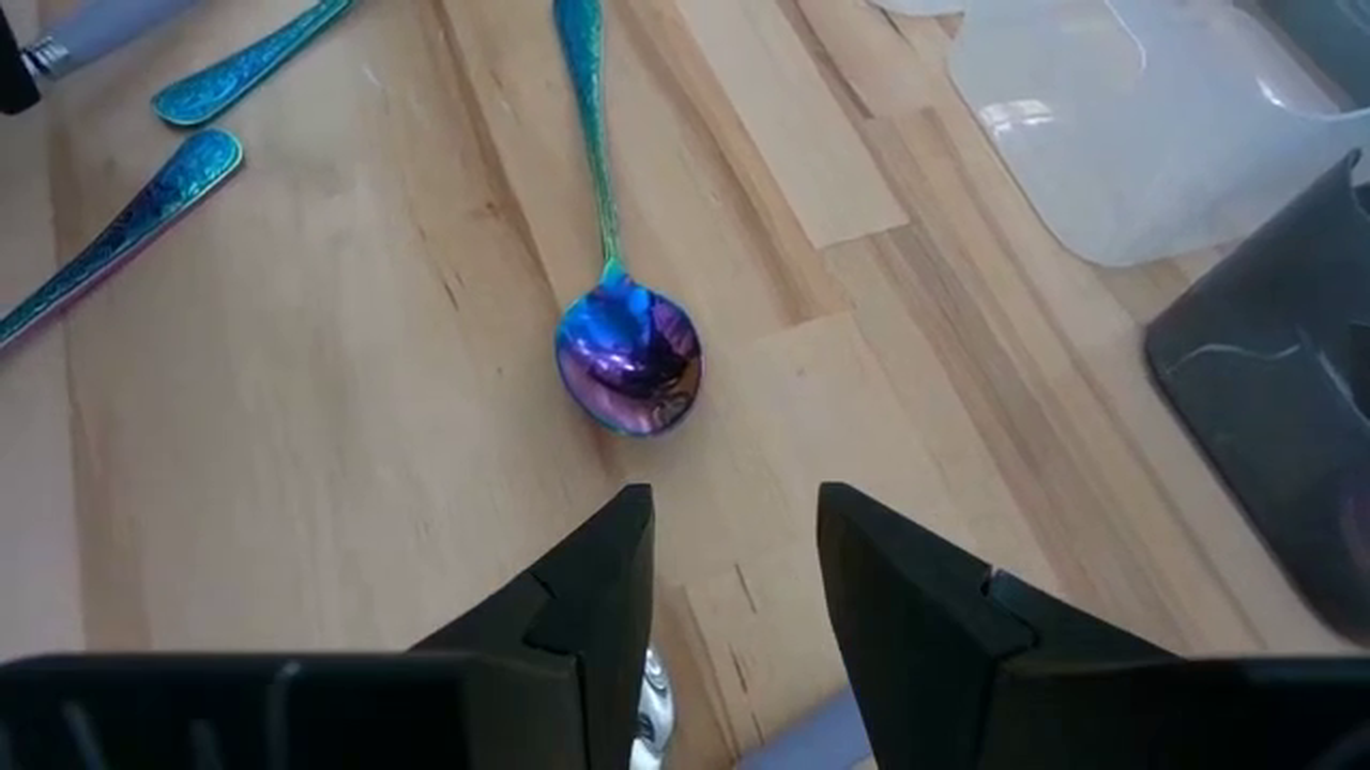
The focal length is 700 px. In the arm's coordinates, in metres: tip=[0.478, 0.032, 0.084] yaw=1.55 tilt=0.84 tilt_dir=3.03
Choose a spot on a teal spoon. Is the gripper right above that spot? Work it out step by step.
Teal spoon: pixel (621, 353)
Where the gripper would land: (686, 607)
Offset right in the image: about -0.021 m
Offset up in the image: about 0.063 m
Image right, in the arm's axes = (cos(yaw), sin(yaw)) = (cos(1.55), sin(1.55)) = (0.021, 1.000)
Image up, in the arm's axes = (-sin(yaw), cos(yaw)) = (-1.000, 0.021)
Move = offset right * image right + offset up * image up = -0.021 * (0.021, 1.000) + 0.063 * (-1.000, 0.021) = (-0.063, -0.020) m
Goal = tip + move = (0.478, 0.032) + (-0.063, -0.020) = (0.415, 0.012) m
Distance to move = sqrt((-0.063)^2 + (-0.020)^2) = 0.066 m
Lined up (within 0.02 m)? 0.066 >= 0.02, so no
